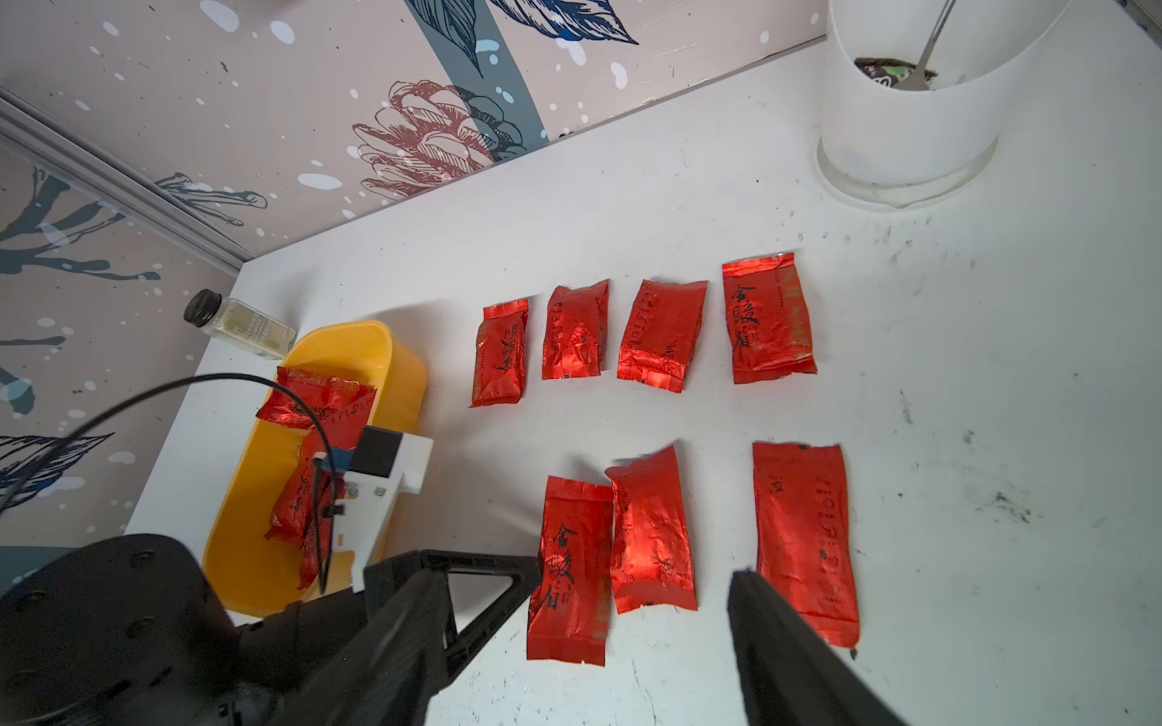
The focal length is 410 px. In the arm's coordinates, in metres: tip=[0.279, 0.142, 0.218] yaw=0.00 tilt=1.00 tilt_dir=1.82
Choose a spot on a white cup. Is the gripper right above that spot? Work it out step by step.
White cup: at (902, 140)
Where the gripper would land: (699, 594)
Offset right in the picture ≈ 0.171 m
Offset up in the picture ≈ 0.247 m
Picture right, in the arm's axes = (cos(yaw), sin(yaw)) = (cos(0.00), sin(0.00)) = (1.000, 0.000)
Picture up, in the arm's axes = (-sin(yaw), cos(yaw)) = (0.000, 1.000)
Move = offset right × picture right + offset up × picture up = 0.171 × (1.000, 0.000) + 0.247 × (0.000, 1.000) = (0.171, 0.247) m
Goal = tip + move = (0.279, 0.142) + (0.171, 0.247) = (0.450, 0.389) m
Distance to move = √(0.171² + 0.247²) = 0.300 m
Lined up (within 0.02 m)? 0.300 ≥ 0.02, so no
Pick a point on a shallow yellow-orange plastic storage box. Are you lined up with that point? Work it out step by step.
Shallow yellow-orange plastic storage box: at (252, 565)
Where the gripper would land: (699, 594)
Offset right in the picture ≈ -0.385 m
Offset up in the picture ≈ 0.019 m
Picture right, in the arm's axes = (cos(yaw), sin(yaw)) = (cos(0.00), sin(0.00)) = (1.000, 0.000)
Picture up, in the arm's axes = (-sin(yaw), cos(yaw)) = (0.000, 1.000)
Move = offset right × picture right + offset up × picture up = -0.385 × (1.000, 0.000) + 0.019 × (0.000, 1.000) = (-0.385, 0.019) m
Goal = tip + move = (0.279, 0.142) + (-0.385, 0.019) = (-0.106, 0.161) m
Distance to move = √((-0.385)² + 0.019²) = 0.385 m
Lined up (within 0.02 m)? 0.385 ≥ 0.02, so no
